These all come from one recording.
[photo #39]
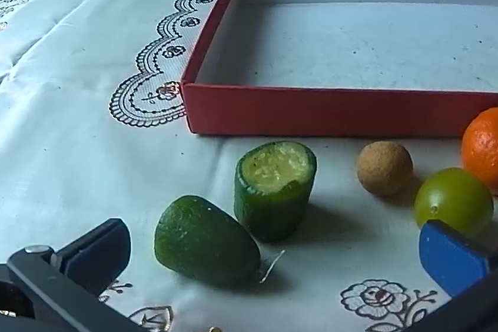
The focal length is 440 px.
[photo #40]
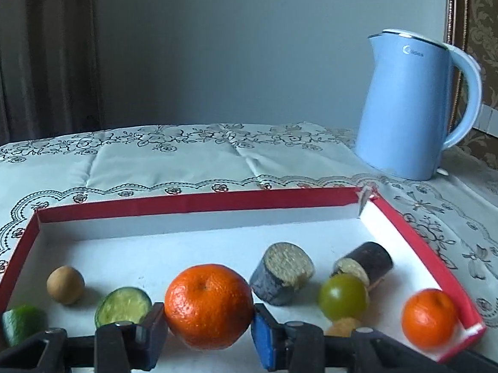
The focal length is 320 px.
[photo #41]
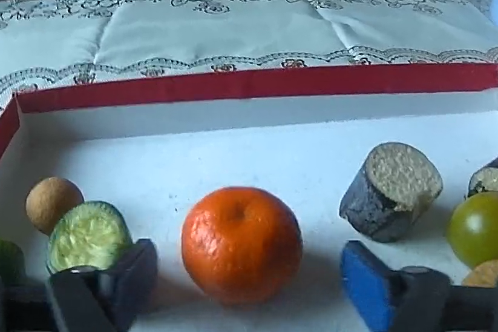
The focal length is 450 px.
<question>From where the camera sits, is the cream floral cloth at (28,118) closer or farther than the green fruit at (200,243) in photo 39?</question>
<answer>farther</answer>
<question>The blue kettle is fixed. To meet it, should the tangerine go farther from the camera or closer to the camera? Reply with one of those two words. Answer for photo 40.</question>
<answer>farther</answer>
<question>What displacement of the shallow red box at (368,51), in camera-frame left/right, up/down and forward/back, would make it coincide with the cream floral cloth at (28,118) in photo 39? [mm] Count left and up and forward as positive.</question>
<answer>237, -47, -37</answer>
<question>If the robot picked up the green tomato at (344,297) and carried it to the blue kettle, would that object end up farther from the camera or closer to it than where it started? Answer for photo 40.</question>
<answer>farther</answer>
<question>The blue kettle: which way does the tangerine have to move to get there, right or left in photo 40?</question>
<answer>right</answer>
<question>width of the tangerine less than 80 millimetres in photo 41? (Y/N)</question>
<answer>Y.</answer>
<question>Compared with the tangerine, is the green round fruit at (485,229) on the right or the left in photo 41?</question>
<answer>right</answer>
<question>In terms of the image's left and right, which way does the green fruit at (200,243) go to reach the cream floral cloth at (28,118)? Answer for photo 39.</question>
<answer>left</answer>
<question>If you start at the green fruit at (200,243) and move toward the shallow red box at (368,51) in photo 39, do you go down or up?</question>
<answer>up</answer>
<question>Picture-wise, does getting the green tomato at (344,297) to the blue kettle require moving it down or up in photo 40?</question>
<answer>up</answer>
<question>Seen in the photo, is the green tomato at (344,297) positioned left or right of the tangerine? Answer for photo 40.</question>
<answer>right</answer>
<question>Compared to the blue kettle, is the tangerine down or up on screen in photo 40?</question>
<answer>down</answer>
